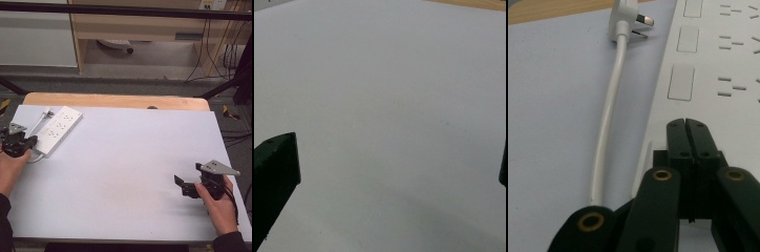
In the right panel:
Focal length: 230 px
What's the depth of the plug at (x=626, y=24) in this frame? Use a full sentence.
Answer:
Relative to the camera, the plug at (x=626, y=24) sits at a depth of 18.5 cm.
The surface at (x=740, y=101) closer than 7 cm to the lens? True or false?
Answer:
False
depth from camera for the surface at (x=517, y=140)
Use a full sentence.
Answer:
The camera is separated from the surface at (x=517, y=140) by 16.2 cm.
what depth is the surface at (x=719, y=138) at
Use a full sentence.
Answer:
The depth at the surface at (x=719, y=138) is 11.7 cm.
What's the distance to the surface at (x=741, y=147) from the camera position? Use a full sentence.
Answer:
The camera sees the surface at (x=741, y=147) at a depth of 11.2 cm.
Along the optical axis, what's the offset from the surface at (x=703, y=89) to the surface at (x=650, y=55)? Use a full sentence.
Answer:
The surface at (x=650, y=55) is farther from the camera than the surface at (x=703, y=89) by 6.2 cm.
How far away from the viewer does the surface at (x=731, y=211) sit? Use a full sentence.
Answer:
The z-distance from the camera to the surface at (x=731, y=211) is 5.9 cm.
Distance, the surface at (x=517, y=140) to the plug at (x=626, y=24)? Use a full sentence.
Answer:
A straight line from the surface at (x=517, y=140) to the plug at (x=626, y=24) would be 11.8 cm long.
